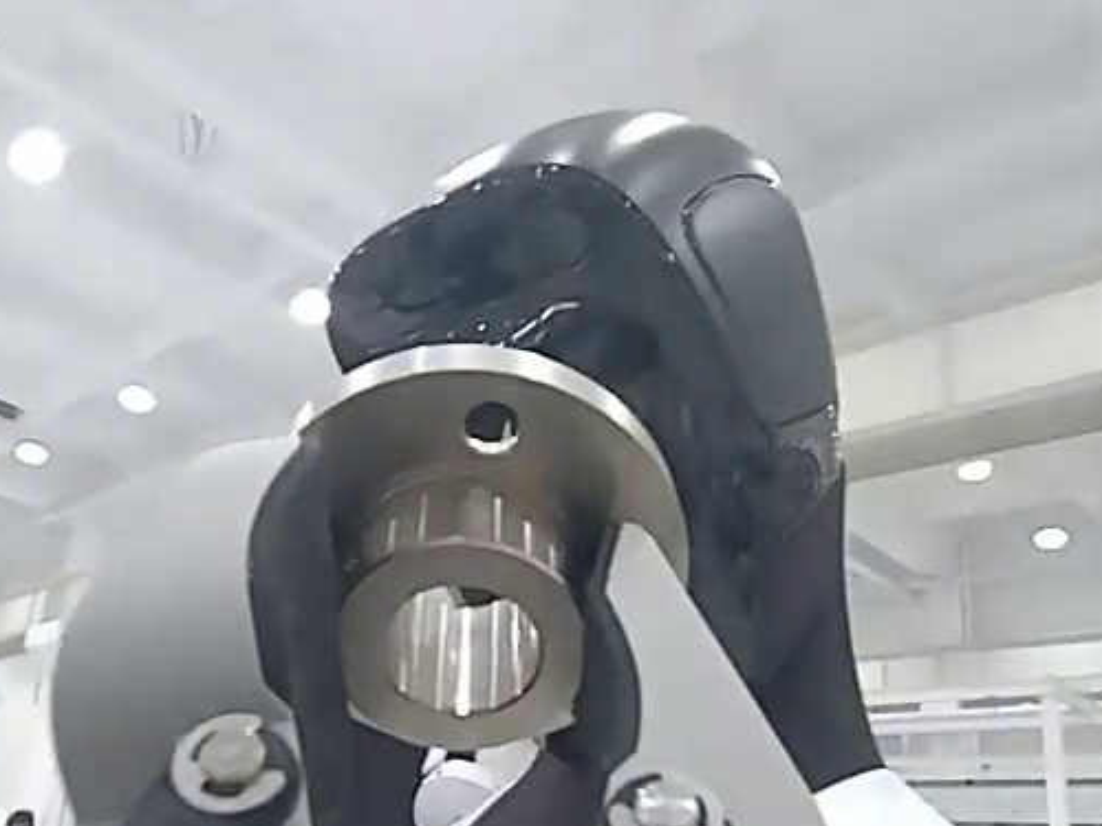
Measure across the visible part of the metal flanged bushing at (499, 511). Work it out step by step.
Actual span ≈ 5.1 cm
Edges: (473, 346), (536, 736)
Apparent span = √((536 − 473)² + (736 − 346)²) = 395 px
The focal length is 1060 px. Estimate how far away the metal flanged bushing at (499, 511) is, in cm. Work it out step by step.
Depth = focal length × actual span / apparent span = 1060 × 5.1 / 395 = 13.7 cm
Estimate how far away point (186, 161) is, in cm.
428.0
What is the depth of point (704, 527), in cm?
35.4
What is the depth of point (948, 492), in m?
5.882
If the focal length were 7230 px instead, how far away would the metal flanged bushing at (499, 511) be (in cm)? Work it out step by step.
Depth = focal length × actual span / apparent span = 7230 × 5.1 / 395 = 93.3 cm
